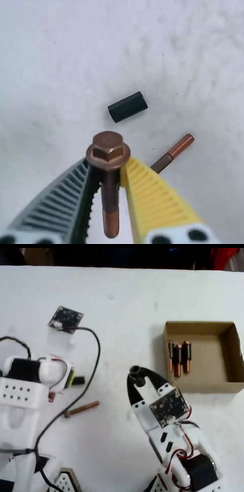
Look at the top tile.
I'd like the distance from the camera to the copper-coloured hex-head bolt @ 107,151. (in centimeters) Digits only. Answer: 10.3
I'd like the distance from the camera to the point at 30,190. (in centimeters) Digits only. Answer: 23.0
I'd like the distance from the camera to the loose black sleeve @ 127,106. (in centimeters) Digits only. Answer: 21.0
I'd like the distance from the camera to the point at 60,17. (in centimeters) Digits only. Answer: 22.5
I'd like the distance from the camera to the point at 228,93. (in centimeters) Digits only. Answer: 21.7
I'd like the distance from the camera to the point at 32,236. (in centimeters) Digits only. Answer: 7.2
